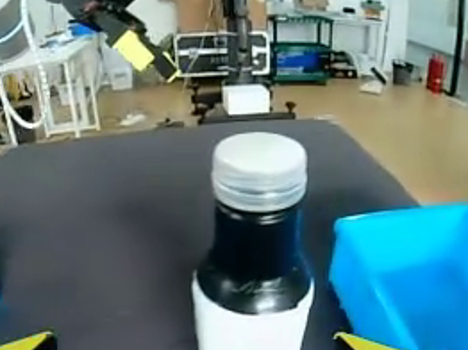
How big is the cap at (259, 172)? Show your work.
Real size ≈ 3.8 cm
Edge pixels: (213, 172), (306, 172)
Size in the image = 306 − 213 = 93 px
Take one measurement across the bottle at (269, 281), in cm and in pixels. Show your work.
Real size ≈ 5.8 cm
Edge pixels: (193, 281), (311, 281)
Size in the image = 311 − 193 = 118 px
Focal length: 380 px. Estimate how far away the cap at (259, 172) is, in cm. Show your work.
Depth = focal length × real size / size in the image = 380 × 3.8 / 93 = 15.5 cm
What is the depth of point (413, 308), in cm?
31.2
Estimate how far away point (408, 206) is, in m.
0.470
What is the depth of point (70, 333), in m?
0.311
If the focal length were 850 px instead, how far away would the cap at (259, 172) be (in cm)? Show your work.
Depth = focal length × real size / size in the image = 850 × 3.8 / 93 = 34.7 cm
